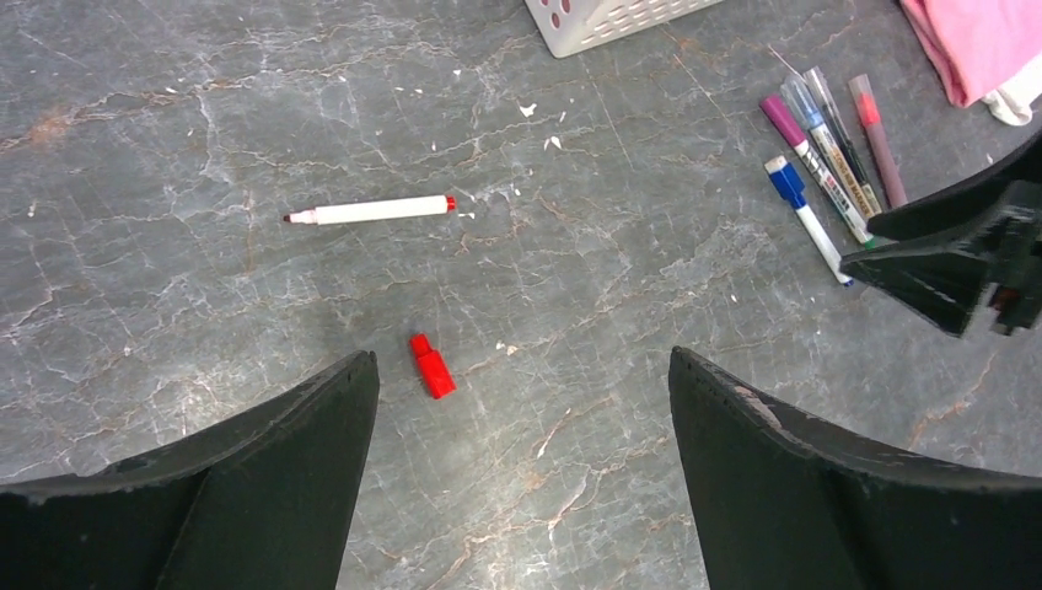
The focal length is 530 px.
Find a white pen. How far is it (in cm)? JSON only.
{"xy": [439, 203], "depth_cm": 28.4}
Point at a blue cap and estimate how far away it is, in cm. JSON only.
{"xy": [787, 181], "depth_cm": 37.1}
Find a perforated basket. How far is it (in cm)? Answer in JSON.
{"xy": [580, 27], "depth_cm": 29.2}
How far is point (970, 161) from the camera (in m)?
0.469
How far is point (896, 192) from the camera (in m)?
0.415
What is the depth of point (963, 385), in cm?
43.5
